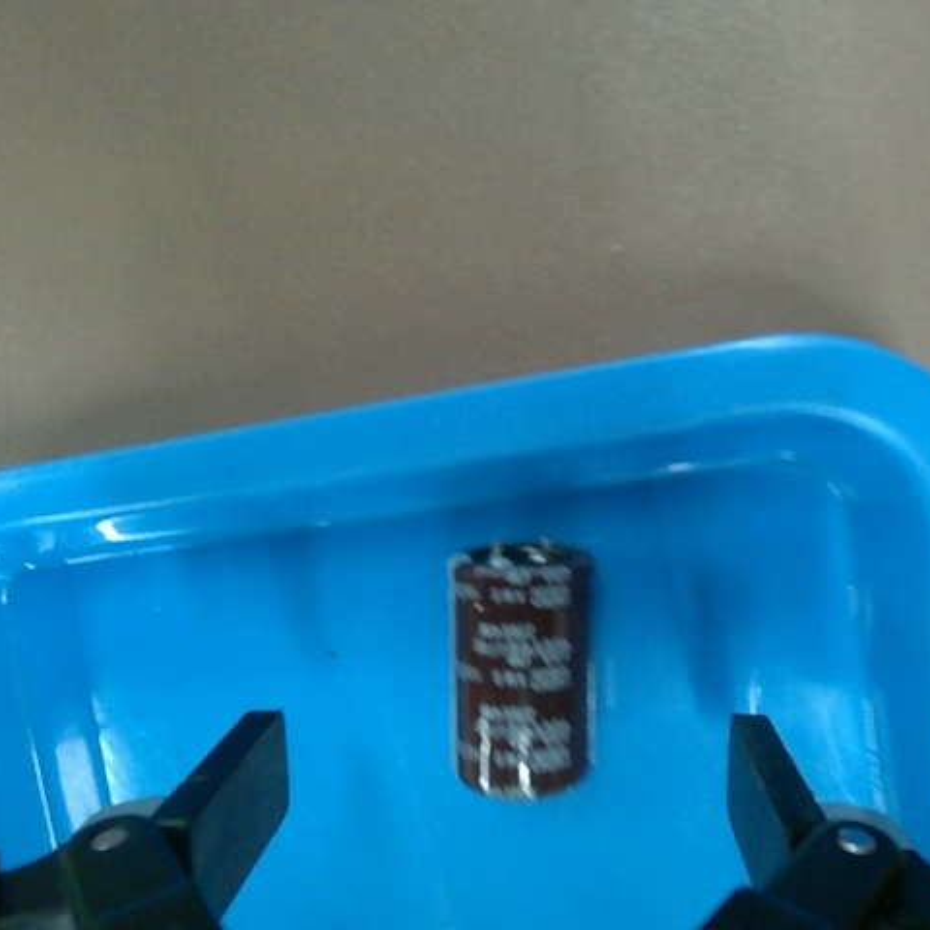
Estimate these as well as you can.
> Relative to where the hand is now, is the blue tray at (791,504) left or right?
Right.
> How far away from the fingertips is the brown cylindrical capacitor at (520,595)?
45 mm.
